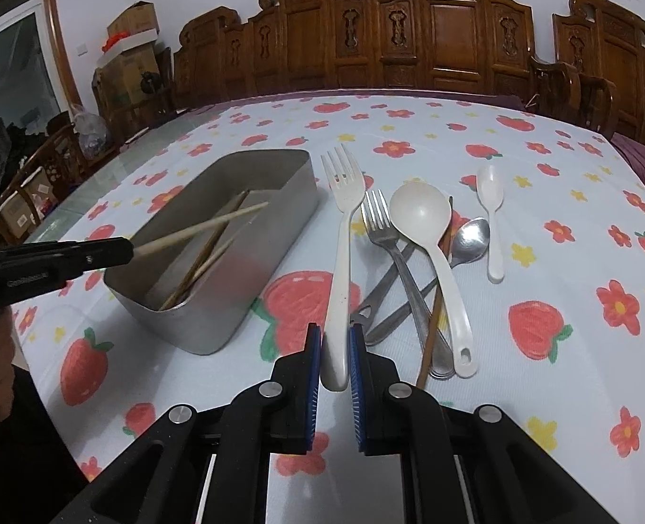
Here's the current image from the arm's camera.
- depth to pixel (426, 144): 37 cm
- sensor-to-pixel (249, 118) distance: 62 cm
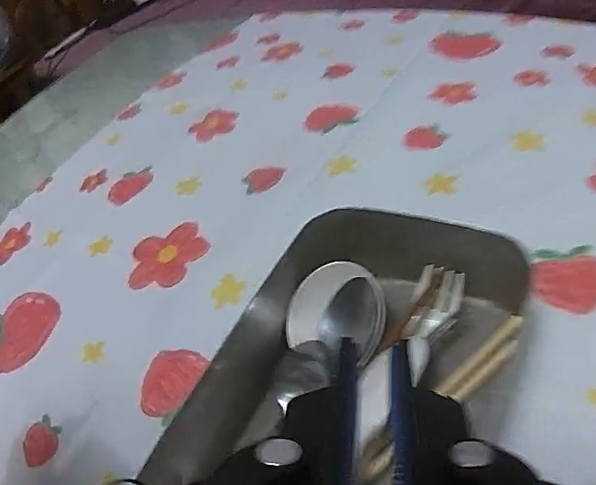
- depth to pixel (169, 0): 155 cm
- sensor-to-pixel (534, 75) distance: 43 cm
